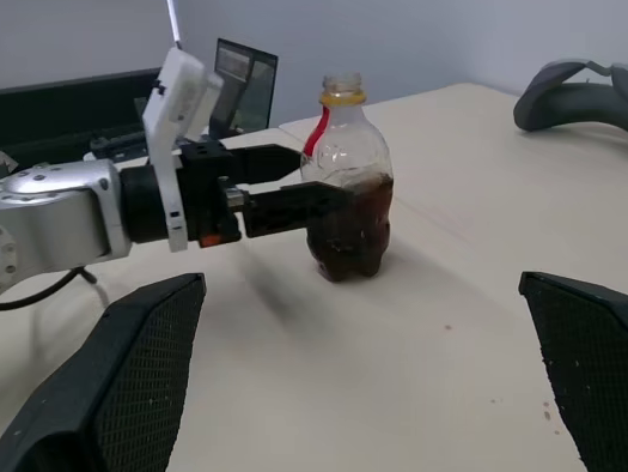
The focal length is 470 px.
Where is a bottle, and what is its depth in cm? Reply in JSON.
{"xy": [347, 156], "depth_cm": 30.7}
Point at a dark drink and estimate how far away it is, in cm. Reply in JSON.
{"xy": [349, 237], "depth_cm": 34.0}
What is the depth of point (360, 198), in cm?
32.7
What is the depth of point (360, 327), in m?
0.318
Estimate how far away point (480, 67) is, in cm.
80.7
